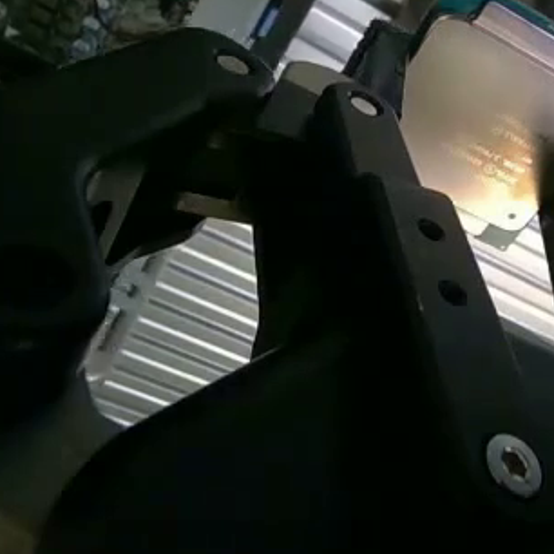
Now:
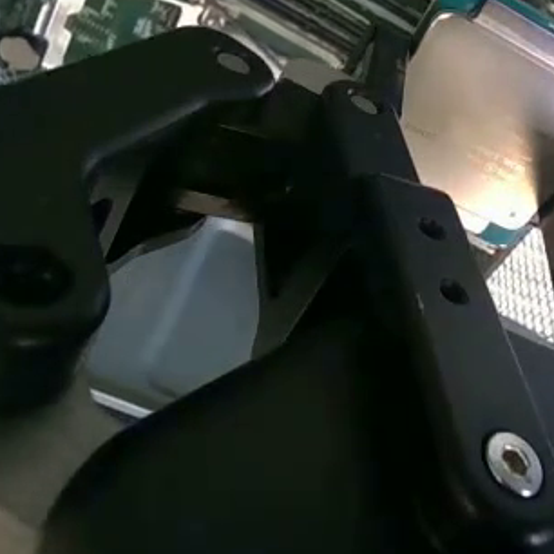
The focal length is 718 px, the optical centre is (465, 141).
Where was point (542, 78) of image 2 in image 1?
moved
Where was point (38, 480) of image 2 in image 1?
on the gripper
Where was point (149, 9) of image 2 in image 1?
out of view
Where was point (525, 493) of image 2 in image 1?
on the gripper
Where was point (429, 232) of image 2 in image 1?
on the gripper
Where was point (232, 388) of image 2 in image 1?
on the gripper
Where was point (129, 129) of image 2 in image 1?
on the gripper
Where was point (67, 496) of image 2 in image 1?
on the gripper
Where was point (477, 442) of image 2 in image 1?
on the gripper
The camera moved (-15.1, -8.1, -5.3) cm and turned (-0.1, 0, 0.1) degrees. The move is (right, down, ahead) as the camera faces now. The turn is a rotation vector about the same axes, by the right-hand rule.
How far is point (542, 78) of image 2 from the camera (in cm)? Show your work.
Same point in image 1: it moved, so can't triangulate
Estimated depth: about 13.8 cm
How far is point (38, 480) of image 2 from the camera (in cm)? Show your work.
Same point in image 1: it moves with the camera, so can't triangulate
Estimated depth: about 5.5 cm
